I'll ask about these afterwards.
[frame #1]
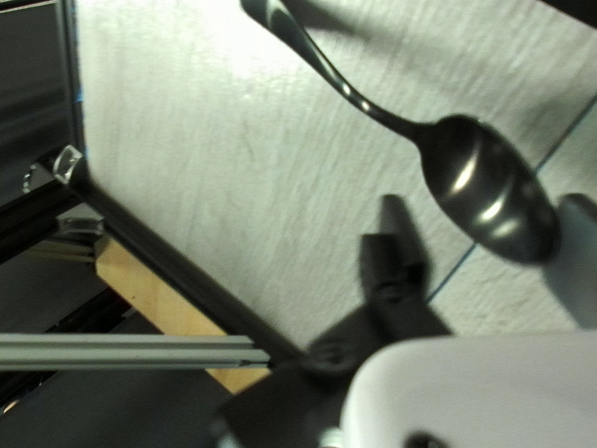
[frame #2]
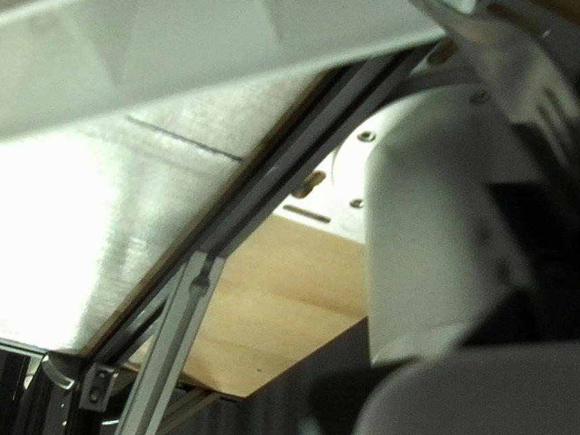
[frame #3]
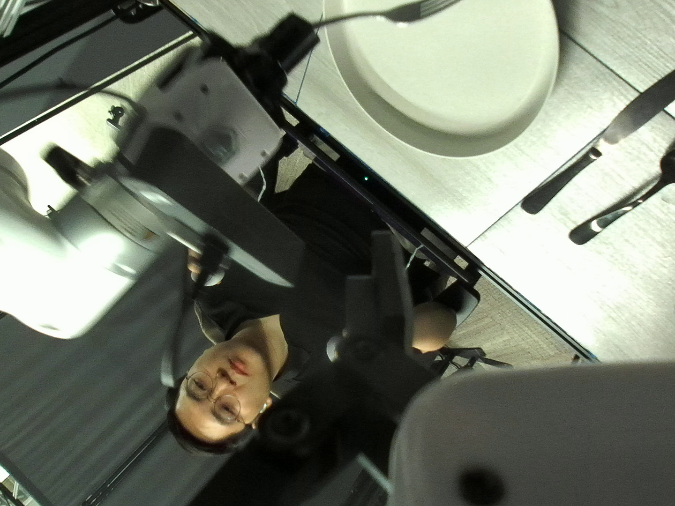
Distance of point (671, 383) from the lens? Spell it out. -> eight centimetres
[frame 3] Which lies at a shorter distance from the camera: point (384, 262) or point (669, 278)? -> point (384, 262)
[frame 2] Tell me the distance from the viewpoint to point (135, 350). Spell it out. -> fifty-five centimetres
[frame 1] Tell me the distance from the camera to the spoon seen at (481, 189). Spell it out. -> fourteen centimetres
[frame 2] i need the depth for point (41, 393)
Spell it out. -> two hundred forty-one centimetres
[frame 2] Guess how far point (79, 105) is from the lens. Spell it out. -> twenty-one centimetres
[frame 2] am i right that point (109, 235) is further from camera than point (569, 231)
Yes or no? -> yes
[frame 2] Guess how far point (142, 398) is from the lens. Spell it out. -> forty-five centimetres
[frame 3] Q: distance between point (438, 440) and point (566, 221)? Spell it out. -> fifty-three centimetres
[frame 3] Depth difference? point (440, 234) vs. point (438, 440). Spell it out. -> sixty-two centimetres
